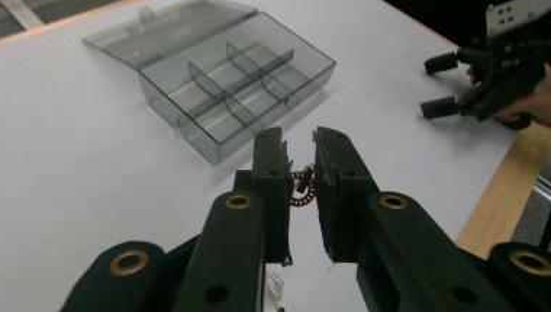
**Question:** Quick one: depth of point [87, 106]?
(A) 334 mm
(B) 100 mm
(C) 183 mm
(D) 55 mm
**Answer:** (A) 334 mm

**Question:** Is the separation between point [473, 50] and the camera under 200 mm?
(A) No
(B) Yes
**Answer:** (A) No

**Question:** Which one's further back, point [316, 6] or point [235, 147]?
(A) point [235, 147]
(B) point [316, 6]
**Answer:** (B) point [316, 6]

